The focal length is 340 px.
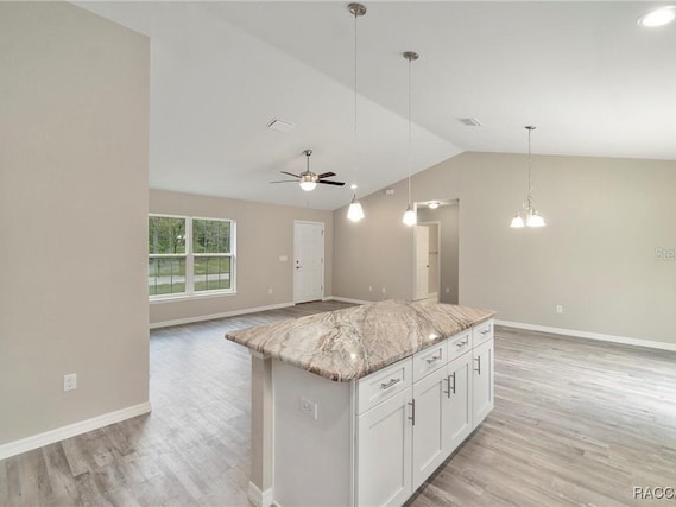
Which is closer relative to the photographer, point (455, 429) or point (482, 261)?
point (455, 429)

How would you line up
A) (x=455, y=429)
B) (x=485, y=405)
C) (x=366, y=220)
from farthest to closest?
1. (x=366, y=220)
2. (x=485, y=405)
3. (x=455, y=429)

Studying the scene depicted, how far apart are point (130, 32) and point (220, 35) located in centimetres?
71

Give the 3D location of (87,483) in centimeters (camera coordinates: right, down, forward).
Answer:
(-151, 139, 207)

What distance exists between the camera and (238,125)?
4.36 m

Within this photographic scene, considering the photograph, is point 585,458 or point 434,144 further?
point 434,144

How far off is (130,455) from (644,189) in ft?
22.2

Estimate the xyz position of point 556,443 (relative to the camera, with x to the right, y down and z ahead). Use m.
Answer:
(1.63, 1.41, 2.52)

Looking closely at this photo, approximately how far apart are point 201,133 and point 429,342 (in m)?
3.94

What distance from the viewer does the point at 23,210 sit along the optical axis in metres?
2.40

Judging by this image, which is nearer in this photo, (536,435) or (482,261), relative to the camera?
(536,435)

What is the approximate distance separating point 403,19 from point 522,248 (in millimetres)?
4816

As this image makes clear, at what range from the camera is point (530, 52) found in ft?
7.90

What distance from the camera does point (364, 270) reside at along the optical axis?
28.1ft

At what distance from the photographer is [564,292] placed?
18.2ft

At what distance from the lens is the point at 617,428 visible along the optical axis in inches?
109

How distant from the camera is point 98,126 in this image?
2705 mm

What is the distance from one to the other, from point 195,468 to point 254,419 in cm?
71

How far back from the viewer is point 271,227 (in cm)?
771

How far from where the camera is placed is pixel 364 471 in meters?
1.55

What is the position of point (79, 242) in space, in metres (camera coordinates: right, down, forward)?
(-1.98, -0.08, 2.64)

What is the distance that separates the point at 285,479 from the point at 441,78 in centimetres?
336

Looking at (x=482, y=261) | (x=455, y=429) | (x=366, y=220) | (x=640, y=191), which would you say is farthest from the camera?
(x=366, y=220)
